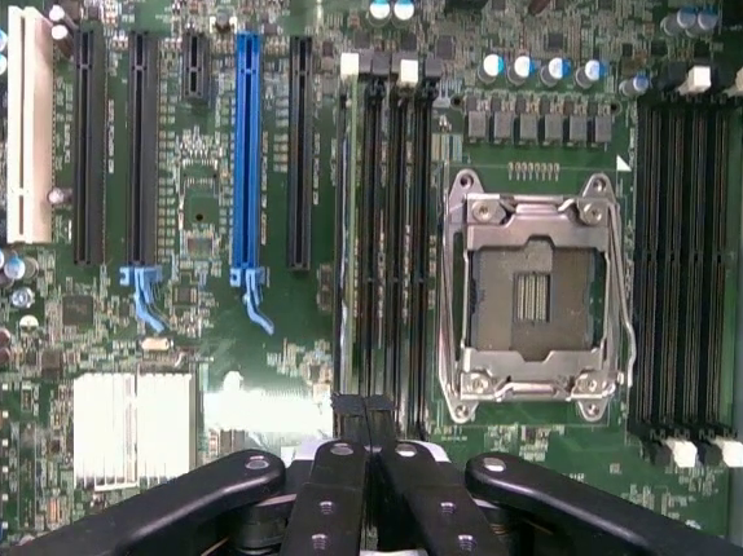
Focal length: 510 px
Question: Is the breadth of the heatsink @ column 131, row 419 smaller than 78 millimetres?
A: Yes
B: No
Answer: A

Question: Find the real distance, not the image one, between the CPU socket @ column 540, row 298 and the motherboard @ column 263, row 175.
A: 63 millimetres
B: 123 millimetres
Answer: B

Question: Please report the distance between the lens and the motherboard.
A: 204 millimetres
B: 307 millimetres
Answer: A

